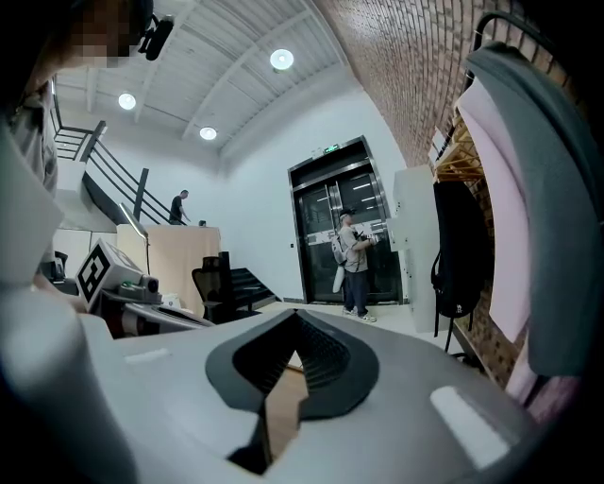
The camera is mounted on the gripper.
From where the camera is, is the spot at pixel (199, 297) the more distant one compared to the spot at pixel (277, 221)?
No
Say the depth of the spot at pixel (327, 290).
2.99 m
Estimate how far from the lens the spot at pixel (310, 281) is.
3.20 m
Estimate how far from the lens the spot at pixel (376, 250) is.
2.46 m
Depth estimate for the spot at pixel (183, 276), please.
2.01 m
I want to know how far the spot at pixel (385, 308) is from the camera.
2.06 m
